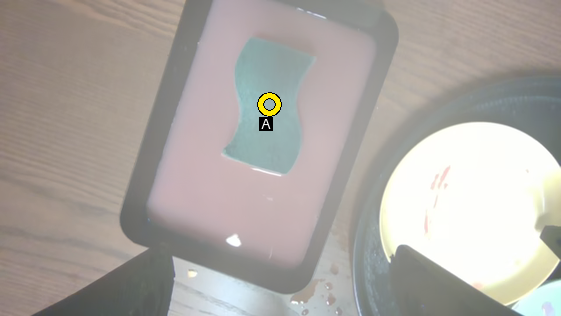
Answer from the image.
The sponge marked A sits 187 mm from the gripper's fingertips.
